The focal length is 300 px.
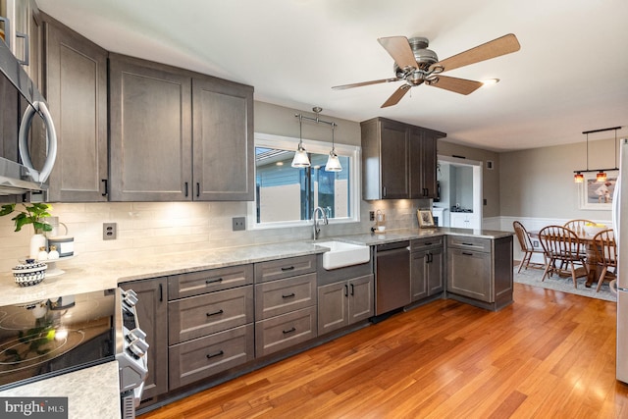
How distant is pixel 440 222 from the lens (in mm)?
6949

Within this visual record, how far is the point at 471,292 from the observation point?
3670mm

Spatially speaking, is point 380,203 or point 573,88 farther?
point 380,203

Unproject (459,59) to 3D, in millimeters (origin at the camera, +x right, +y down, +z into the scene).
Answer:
(772, -796, 1597)

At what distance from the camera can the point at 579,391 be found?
2.08 metres

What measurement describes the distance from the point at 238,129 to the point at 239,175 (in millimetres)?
382

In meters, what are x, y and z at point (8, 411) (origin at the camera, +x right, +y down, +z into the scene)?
(-0.65, 0.43, 0.64)

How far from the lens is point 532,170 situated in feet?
19.5

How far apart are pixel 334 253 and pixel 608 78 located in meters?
2.71

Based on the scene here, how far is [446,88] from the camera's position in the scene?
2.03 m

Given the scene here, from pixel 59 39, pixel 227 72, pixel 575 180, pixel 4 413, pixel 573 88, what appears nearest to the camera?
pixel 4 413

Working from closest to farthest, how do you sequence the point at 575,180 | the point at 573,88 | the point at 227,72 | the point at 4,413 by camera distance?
the point at 4,413 → the point at 227,72 → the point at 573,88 → the point at 575,180

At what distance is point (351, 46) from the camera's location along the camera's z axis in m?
1.96

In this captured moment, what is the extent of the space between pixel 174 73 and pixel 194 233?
1.26 m

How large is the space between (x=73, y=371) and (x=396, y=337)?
2.68 m

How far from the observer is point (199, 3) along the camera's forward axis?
5.01 feet

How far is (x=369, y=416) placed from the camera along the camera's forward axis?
1.86 meters

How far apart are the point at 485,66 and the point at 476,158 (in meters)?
3.99

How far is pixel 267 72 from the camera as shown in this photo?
2.33m

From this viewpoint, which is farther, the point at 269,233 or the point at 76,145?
the point at 269,233

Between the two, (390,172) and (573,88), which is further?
(390,172)

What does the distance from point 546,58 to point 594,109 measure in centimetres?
196

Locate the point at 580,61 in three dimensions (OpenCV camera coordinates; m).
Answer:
(1.93, -1.08, 2.19)
